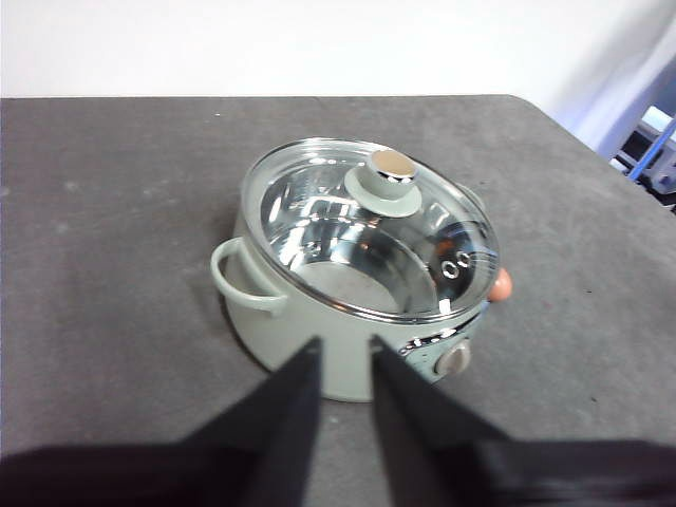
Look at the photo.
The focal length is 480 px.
how far away is the pot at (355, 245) from the camera in this shot
In inches, please. Answer in a sentence. Answer: The pot appears at a camera distance of 21.8 in.
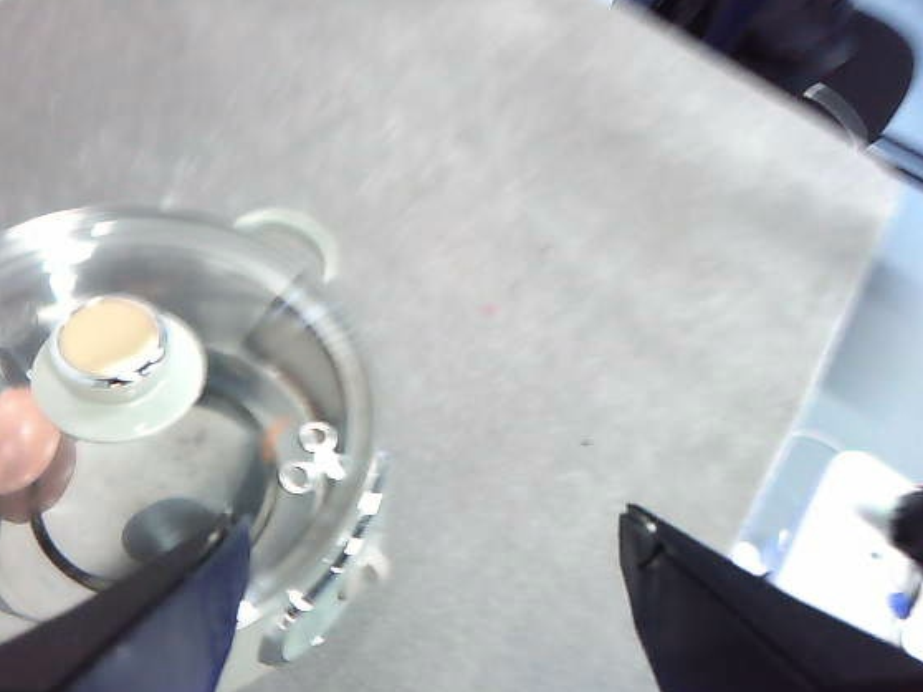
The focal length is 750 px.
how far away is the lid from the camera in this shot
In inches, please. Answer in a sentence. Answer: The lid appears at a camera distance of 12.3 in.
